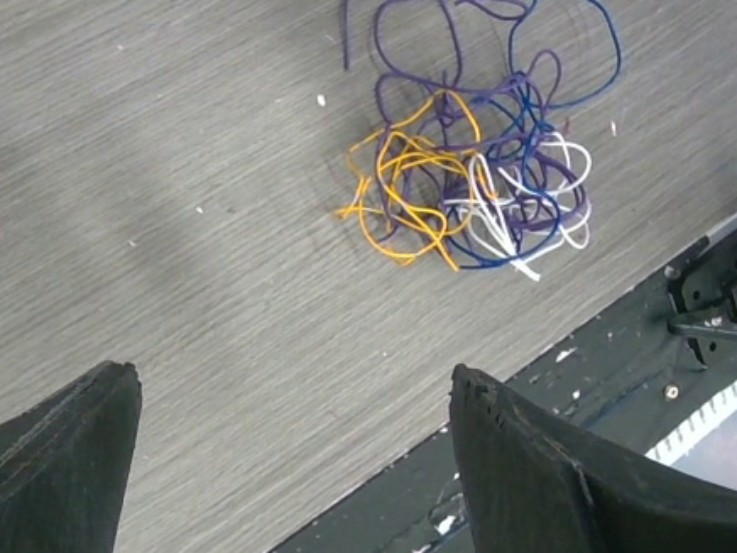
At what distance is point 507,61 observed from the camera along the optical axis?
0.370m

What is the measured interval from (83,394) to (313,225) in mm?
223

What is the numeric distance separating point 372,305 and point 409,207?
5.6 centimetres

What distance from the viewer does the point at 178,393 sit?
0.311 meters

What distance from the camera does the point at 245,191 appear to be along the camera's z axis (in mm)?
315

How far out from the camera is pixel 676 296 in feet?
1.452

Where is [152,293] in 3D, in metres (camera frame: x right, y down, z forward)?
(-0.100, 0.008, 0.301)

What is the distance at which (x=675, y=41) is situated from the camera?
42.1cm

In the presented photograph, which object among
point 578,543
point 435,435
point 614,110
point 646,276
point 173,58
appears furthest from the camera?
point 646,276

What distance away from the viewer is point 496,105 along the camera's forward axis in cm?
35.6

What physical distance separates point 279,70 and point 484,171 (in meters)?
0.109

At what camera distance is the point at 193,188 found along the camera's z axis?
30.4 cm

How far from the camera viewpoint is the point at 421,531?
38.2 cm

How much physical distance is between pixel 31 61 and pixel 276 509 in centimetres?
24.3

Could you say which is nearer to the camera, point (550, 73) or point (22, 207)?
point (22, 207)

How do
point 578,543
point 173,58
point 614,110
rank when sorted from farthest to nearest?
point 614,110
point 173,58
point 578,543

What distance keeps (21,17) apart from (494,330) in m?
0.284

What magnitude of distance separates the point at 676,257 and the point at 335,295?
23.8 centimetres

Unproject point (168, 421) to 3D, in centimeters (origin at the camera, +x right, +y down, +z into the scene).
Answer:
(-9.6, 7.0, 31.0)

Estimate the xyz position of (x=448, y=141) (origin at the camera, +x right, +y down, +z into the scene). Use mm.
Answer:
(42, -72, 361)

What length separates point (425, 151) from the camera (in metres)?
0.339

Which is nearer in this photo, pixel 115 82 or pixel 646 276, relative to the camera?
pixel 115 82

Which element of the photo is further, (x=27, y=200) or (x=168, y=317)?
(x=168, y=317)
